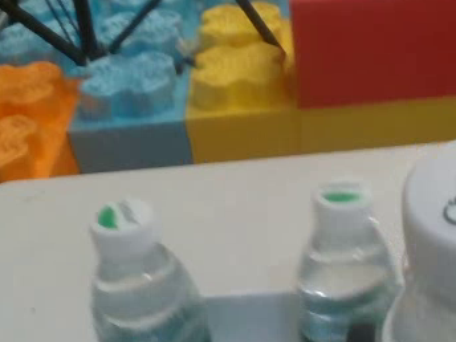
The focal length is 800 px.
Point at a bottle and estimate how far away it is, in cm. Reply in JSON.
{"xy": [150, 321], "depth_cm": 42.0}
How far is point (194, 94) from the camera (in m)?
1.080
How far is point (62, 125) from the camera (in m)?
1.051
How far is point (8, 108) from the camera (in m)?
1.032
